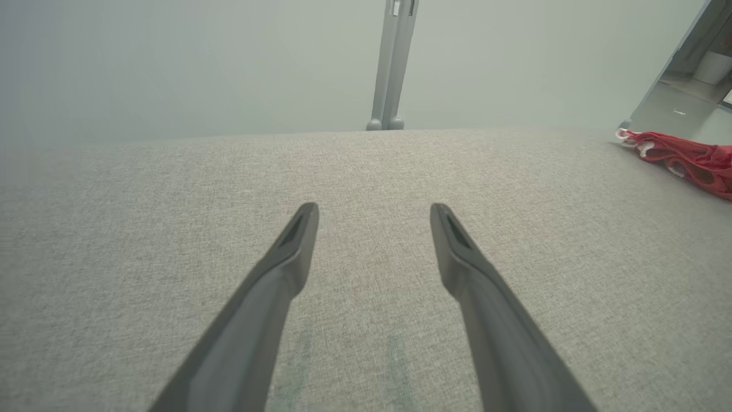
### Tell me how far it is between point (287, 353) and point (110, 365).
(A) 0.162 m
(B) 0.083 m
B

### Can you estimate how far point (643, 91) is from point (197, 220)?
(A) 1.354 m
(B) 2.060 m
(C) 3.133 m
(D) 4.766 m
A

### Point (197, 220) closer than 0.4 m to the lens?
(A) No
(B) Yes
B

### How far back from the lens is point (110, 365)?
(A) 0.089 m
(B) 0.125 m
B

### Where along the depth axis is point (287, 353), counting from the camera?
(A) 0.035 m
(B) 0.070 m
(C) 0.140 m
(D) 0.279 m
C

